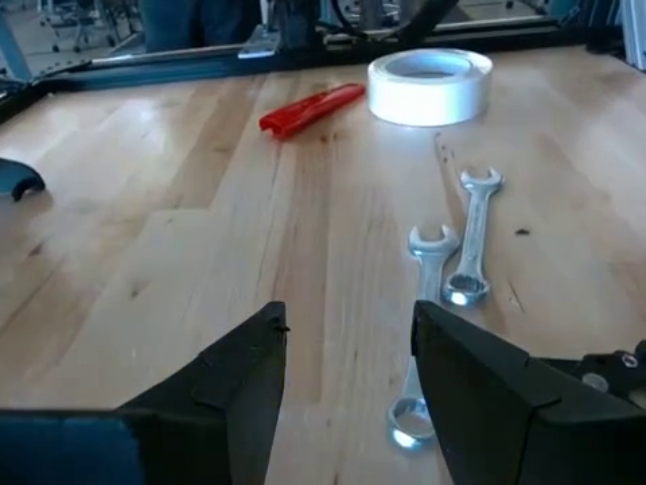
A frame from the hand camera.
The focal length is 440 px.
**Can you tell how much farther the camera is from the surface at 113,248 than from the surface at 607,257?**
5.1 cm

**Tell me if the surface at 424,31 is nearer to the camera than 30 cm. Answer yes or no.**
no

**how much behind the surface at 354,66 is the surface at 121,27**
404.3 cm

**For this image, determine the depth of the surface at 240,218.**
30.2 cm

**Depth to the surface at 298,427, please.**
17.4 cm

